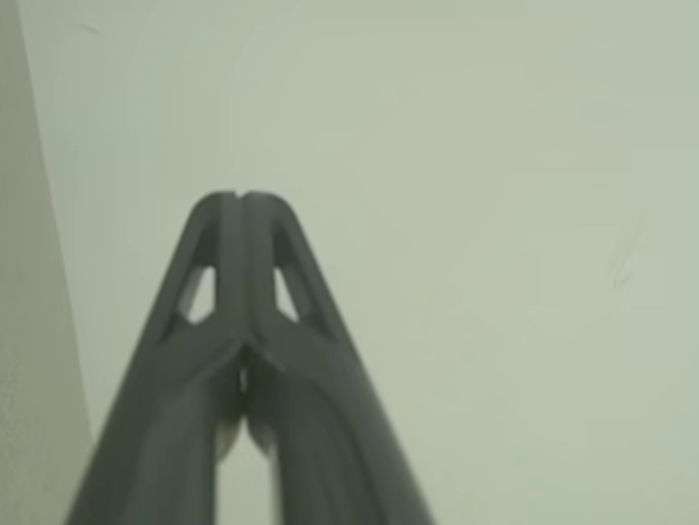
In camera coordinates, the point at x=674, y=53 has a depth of 62.0 cm.
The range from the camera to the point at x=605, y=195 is 68.3 cm.
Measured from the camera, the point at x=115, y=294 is 77.1 cm away.
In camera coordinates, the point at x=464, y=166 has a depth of 67.5 cm.
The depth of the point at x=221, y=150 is 67.9 cm.
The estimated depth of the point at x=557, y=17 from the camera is 61.9 cm.
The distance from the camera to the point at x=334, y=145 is 68.0 cm.
